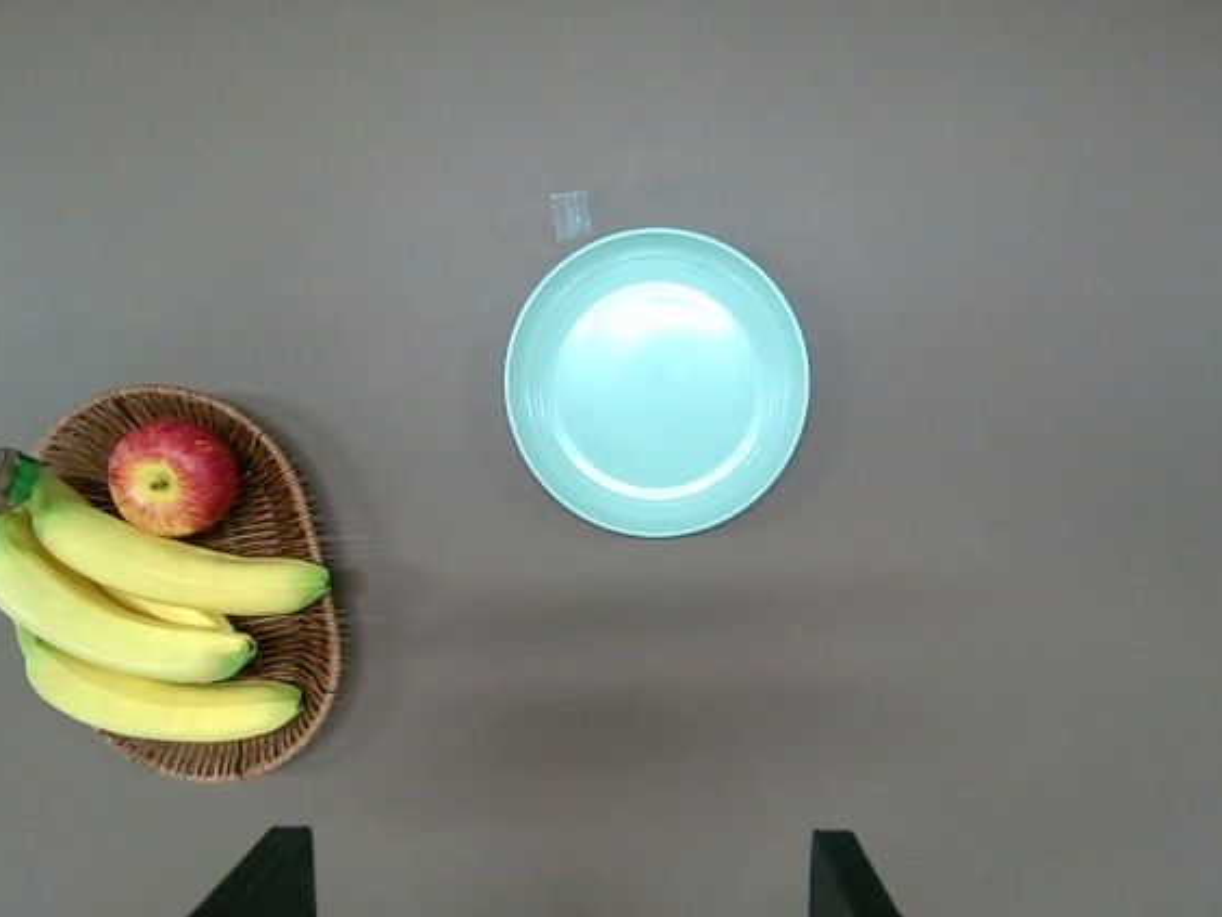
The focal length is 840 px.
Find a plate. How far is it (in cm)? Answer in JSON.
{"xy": [657, 363], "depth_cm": 56.1}
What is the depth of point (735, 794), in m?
0.609
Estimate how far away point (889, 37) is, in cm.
52.8
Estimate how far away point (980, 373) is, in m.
0.556
